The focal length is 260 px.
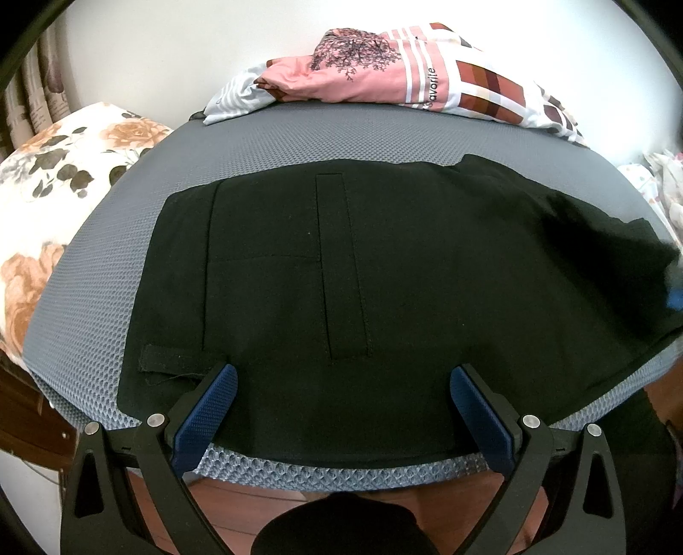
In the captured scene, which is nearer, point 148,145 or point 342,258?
point 342,258

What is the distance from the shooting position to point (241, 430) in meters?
0.092

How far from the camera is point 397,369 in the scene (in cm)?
10.5

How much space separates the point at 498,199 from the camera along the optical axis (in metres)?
0.162

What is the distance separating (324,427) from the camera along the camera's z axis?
93mm

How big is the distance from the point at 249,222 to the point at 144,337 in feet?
0.281

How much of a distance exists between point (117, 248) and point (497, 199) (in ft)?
1.131

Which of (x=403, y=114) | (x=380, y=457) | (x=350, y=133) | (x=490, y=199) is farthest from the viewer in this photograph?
(x=403, y=114)

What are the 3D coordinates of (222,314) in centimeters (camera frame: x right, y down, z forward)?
(-5.6, 1.2, 11.4)

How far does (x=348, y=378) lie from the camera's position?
103 millimetres

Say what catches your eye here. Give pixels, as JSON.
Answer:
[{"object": "grey mesh mattress", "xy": [265, 141]}, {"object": "floral pillow", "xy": [64, 184]}]

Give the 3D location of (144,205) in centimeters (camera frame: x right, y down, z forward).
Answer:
(-23.0, -9.7, 23.1)

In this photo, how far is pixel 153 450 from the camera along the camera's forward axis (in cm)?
4.9

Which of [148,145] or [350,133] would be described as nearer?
[350,133]

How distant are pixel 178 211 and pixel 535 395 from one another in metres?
0.234

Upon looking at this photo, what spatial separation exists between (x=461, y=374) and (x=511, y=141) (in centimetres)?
42.7

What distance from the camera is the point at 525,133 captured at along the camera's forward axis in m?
0.356

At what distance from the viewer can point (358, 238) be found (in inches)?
5.31
